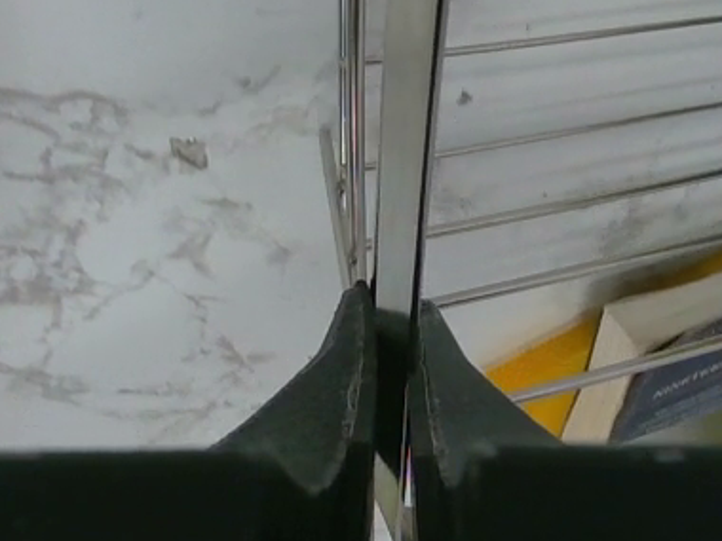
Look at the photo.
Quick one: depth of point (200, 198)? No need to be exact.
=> Around 22 centimeters.
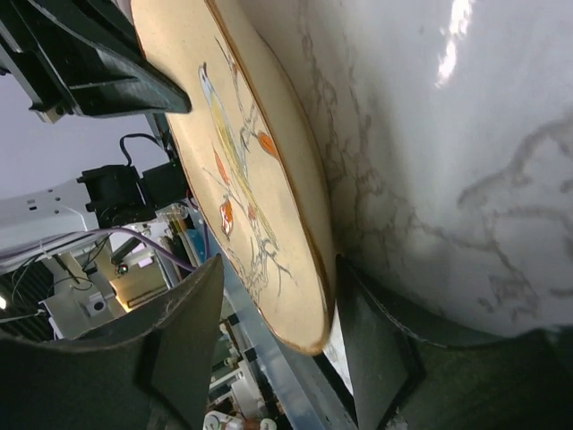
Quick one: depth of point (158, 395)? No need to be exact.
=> Around 7 centimeters.
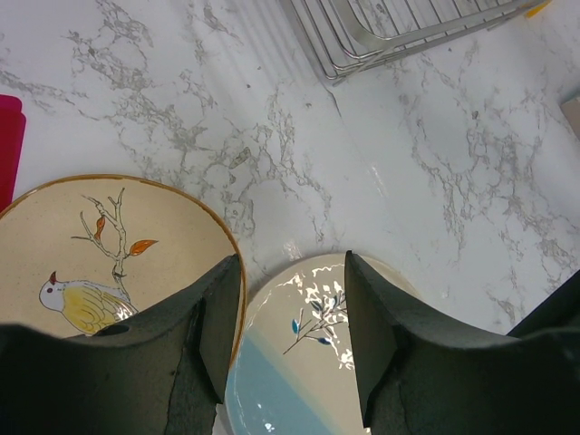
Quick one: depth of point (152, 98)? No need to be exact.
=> Around 31 centimeters.
